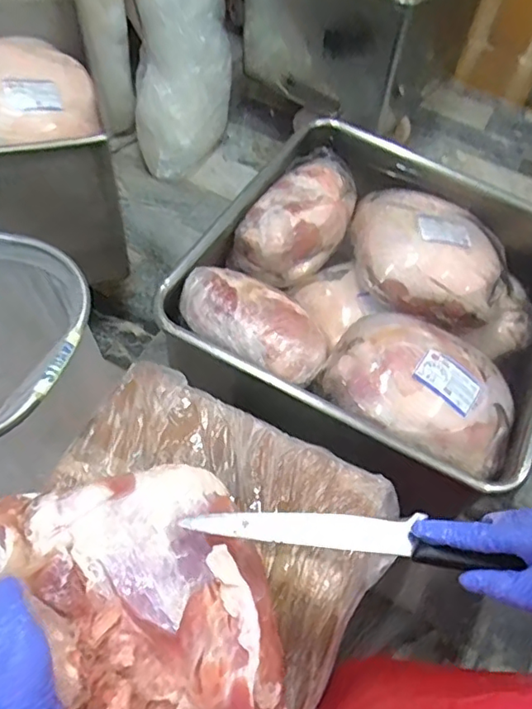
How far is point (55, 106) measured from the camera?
1165 mm

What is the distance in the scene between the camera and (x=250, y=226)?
1060 millimetres

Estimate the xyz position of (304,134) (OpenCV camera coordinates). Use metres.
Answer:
(0.082, -0.468, 1.195)

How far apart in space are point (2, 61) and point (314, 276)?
75.9 cm

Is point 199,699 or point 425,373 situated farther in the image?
point 425,373

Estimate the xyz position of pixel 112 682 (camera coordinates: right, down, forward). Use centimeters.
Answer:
(-12.6, 26.9, 46.1)

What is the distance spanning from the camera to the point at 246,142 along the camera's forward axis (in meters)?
2.132

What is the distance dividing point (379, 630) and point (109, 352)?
1.015 meters

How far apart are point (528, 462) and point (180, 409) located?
528 millimetres

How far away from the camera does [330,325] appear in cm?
106.8

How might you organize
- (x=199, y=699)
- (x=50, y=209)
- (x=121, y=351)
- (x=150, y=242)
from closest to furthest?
(x=199, y=699) < (x=50, y=209) < (x=121, y=351) < (x=150, y=242)

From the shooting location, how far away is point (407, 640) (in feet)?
4.335

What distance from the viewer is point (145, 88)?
1.868 meters

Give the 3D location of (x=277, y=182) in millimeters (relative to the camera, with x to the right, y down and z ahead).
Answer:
(22, -339, 1106)

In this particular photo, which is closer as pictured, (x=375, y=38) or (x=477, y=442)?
(x=477, y=442)

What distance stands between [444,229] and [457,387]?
336 mm

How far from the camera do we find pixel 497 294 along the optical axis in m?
1.079

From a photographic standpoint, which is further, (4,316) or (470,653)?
(470,653)

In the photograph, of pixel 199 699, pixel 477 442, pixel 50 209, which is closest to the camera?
pixel 199 699

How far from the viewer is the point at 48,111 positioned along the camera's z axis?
45.96 inches

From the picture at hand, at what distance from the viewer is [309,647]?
2.070 ft

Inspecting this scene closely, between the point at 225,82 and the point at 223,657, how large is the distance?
1973 mm

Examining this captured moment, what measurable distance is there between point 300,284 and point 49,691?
2.735ft
